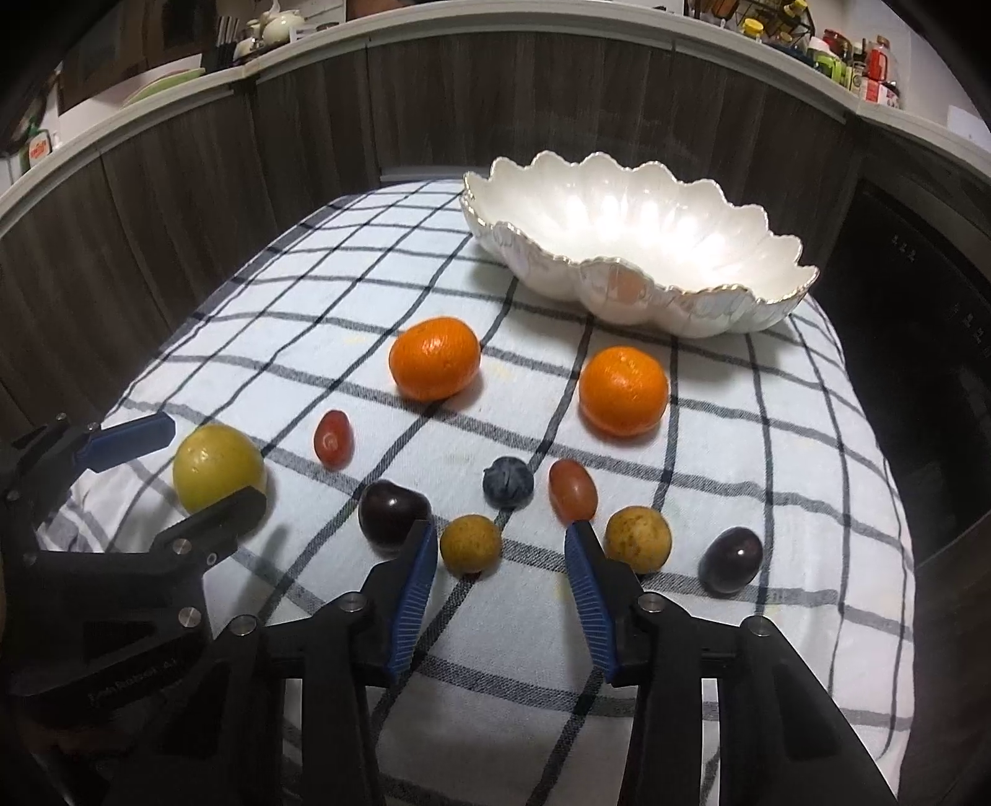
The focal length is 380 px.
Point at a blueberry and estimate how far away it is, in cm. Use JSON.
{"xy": [508, 481], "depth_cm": 15.3}
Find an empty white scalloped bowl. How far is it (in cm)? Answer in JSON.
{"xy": [694, 309], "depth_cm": 17.6}
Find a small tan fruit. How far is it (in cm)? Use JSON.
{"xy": [471, 543], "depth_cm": 13.1}
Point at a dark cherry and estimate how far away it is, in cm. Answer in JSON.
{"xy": [391, 512], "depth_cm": 13.4}
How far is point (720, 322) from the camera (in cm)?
18.0
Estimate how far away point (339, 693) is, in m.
0.050
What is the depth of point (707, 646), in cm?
6.4
